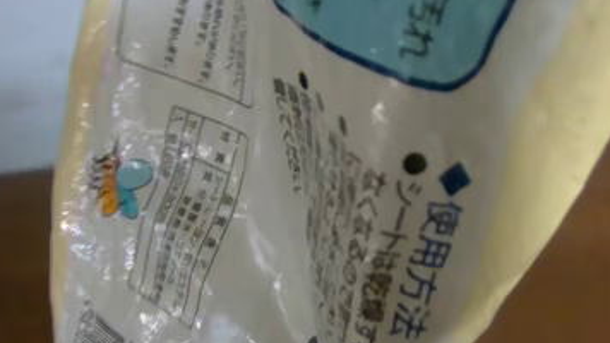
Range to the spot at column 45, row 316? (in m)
0.660 m
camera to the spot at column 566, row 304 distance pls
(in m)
0.438 m
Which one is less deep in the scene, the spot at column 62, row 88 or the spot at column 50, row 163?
The spot at column 62, row 88
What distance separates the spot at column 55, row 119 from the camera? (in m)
0.701 m
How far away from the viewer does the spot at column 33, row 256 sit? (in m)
0.719 m
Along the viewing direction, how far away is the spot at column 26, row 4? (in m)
0.531 m
